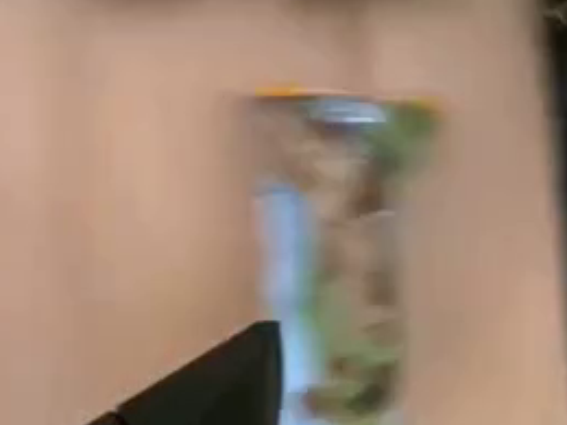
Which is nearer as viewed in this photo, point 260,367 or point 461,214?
point 260,367

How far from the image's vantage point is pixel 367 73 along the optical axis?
0.18 meters

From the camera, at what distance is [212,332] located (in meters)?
0.17

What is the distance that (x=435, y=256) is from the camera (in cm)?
17.3

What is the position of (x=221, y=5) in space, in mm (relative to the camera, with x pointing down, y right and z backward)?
(-50, -14, -176)

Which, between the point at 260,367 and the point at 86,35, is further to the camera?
the point at 86,35

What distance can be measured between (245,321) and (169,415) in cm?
9.6

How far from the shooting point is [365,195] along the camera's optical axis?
0.569 ft

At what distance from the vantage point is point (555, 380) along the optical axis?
17.2cm

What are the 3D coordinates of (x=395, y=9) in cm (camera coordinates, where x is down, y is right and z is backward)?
(-5.1, 2.9, -17.7)

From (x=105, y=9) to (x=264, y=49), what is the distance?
0.124 ft

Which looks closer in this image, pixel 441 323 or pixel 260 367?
pixel 260 367

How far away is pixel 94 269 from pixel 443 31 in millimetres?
103

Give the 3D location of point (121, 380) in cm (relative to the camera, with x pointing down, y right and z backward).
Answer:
(3.9, -3.6, -17.1)

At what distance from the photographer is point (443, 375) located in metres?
0.17

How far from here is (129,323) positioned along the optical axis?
0.17 m

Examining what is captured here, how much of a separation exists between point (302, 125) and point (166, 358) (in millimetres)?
64

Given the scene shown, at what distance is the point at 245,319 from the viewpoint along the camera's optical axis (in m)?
0.17

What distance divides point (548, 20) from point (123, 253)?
12.2cm

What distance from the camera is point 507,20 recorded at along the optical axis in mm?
178

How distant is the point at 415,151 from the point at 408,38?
2.9 centimetres
